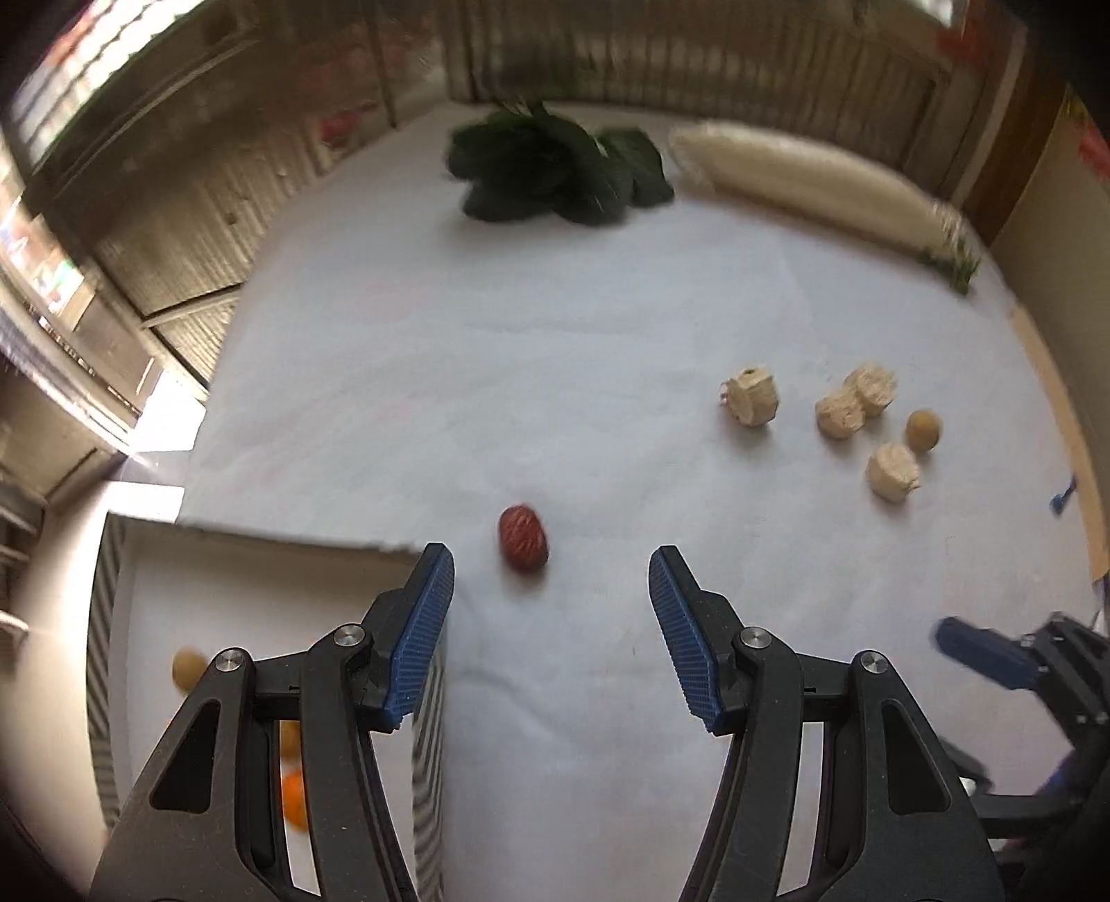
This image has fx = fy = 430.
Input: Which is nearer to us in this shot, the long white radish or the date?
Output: The date
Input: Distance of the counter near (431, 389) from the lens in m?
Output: 0.213 metres
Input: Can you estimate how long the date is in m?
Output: 0.028 metres
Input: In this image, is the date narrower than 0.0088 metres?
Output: No
